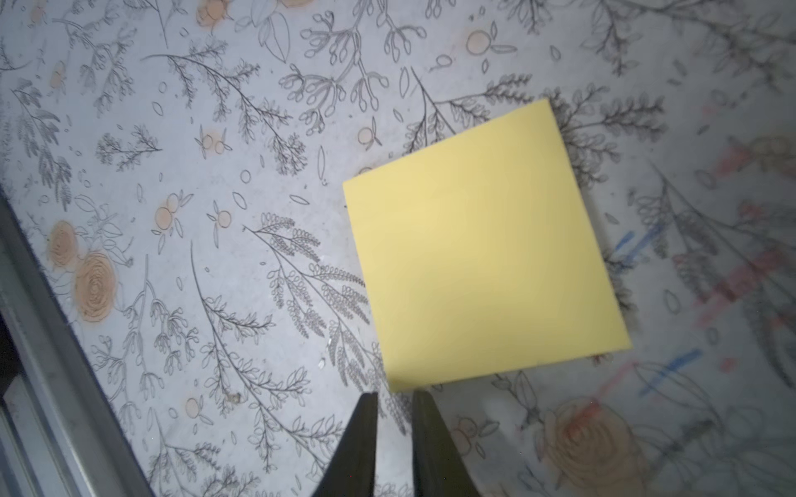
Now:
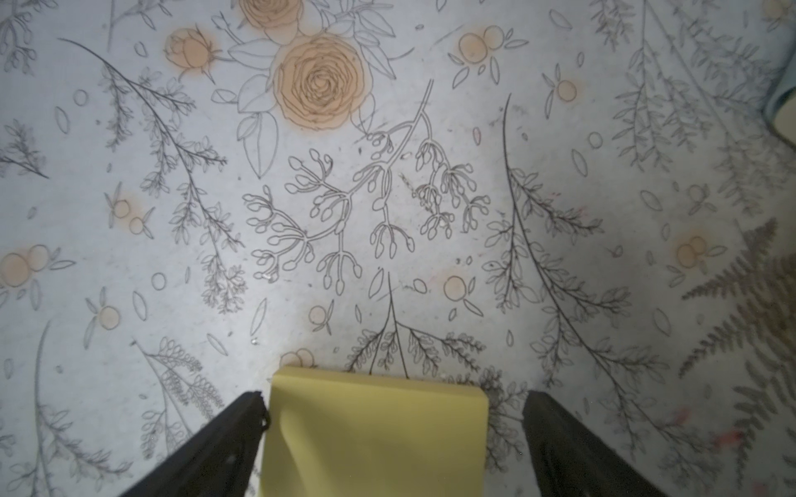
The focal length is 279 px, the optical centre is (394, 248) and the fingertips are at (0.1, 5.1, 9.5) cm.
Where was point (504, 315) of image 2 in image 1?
[539, 36]
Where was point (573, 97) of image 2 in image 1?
out of view
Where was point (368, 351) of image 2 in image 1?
[418, 141]
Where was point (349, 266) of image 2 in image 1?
[376, 82]
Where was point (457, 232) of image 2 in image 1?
out of view
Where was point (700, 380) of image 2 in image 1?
out of view
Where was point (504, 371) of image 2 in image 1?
[562, 86]
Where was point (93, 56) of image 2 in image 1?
[161, 56]
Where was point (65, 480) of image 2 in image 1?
[235, 344]
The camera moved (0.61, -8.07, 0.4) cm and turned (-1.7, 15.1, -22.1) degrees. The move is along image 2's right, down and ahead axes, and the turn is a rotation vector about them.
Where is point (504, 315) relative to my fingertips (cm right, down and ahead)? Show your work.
Same point in image 1: (539, 36)
Lens distortion: small
Without the rotation = (539, 36) rotated by (1.7, -15.1, 22.1) degrees = (519, 100)
Shift in y = 100 - 315 = -215 px
Pixels from centre = 100 - 248 = -148 px
Depth = (focal length * move down - pixels from centre * move ahead) / shift = (279 * (-8.07) - (-148) * 0.4) / (-215) = (-2251.53 - (-59.2)) / (-215) = -2192.33 / (-215) = 10.2 cm
Right of the camera ≈ 4.0 cm
Down from the camera ≈ 2.3 cm
From the fingertips = (right, down, depth) - fingertips = (4.0, 2.3, 10.2) - (0.1, 5.1, 9.5) = (3.9, -2.8, 0.7) cm
Between the fingers? no
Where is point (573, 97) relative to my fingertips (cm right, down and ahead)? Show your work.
Same point in image 1: out of view, so can't triangulate
Estimated depth ≈ 11.6 cm
Right of the camera ≈ 7.5 cm
Down from the camera ≈ -5.9 cm
From the fingertips = (right, down, depth) - fingertips = (7.5, -5.9, 11.6) - (0.1, 5.1, 9.5) = (7.4, -11.0, 2.1) cm
Between the fingers? no
